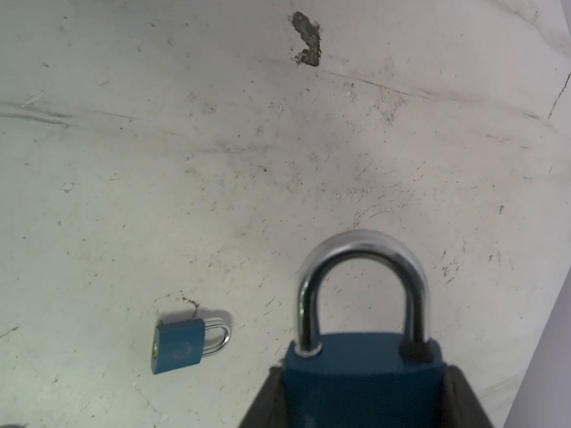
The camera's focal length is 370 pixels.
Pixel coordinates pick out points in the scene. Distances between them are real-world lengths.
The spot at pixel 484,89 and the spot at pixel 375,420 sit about 34 cm from each other.
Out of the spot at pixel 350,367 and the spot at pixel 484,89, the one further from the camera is the spot at pixel 484,89.
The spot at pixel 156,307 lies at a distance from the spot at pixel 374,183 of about 17 cm.
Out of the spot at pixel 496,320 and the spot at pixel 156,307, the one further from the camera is the spot at pixel 496,320.
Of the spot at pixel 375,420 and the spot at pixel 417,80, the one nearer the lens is the spot at pixel 375,420.
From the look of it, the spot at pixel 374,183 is 29 cm from the camera.
